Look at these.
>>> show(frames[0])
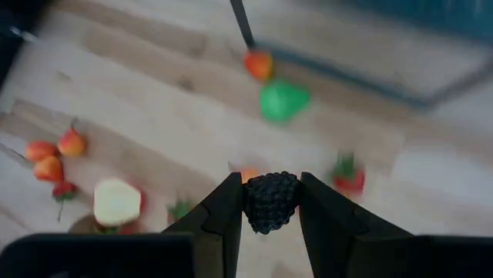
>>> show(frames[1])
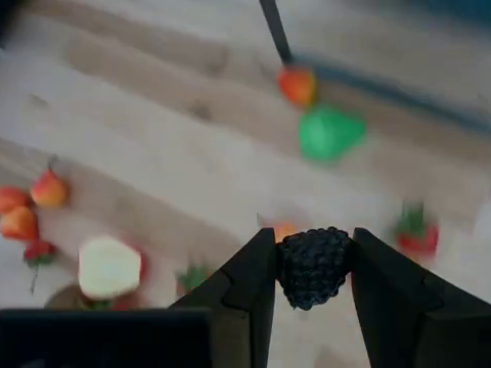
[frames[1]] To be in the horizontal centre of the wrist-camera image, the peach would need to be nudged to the right.
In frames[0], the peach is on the left.
